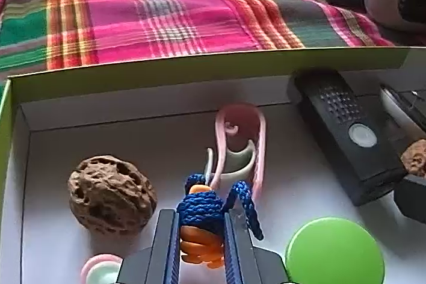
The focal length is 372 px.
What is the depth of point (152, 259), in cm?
9.3
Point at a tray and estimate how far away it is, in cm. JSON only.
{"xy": [7, 175], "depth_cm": 12.8}
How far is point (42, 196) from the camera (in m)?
0.144
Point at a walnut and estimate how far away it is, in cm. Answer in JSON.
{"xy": [112, 193], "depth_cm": 11.8}
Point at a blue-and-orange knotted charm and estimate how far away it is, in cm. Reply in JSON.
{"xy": [203, 220], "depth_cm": 11.7}
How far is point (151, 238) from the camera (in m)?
0.136
